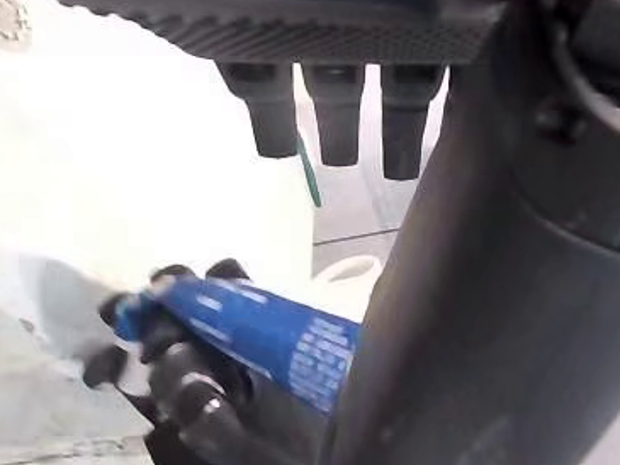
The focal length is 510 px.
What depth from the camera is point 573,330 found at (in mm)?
58

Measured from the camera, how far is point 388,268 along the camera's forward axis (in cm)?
8.4

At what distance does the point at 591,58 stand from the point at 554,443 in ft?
0.175

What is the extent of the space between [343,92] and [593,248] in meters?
0.099

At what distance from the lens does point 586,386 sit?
6.3 cm

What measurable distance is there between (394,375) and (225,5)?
0.057m

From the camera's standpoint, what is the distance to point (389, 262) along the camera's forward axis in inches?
3.29

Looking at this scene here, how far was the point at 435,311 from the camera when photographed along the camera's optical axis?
0.068 metres

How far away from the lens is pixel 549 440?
0.229 ft

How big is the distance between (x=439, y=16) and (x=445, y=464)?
6.8 cm

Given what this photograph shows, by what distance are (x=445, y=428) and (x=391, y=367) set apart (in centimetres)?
1.2

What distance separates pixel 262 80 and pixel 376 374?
0.256ft

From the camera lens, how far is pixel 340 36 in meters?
0.080

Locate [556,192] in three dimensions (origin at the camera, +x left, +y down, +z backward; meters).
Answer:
(-0.026, -0.004, -0.051)

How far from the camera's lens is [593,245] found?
5.1 cm

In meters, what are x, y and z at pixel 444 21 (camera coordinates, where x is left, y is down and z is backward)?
(-0.019, -0.030, -0.069)

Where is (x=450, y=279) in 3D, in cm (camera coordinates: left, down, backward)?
(-1.8, 0.6, -6.4)

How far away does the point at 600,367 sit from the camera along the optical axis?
60mm
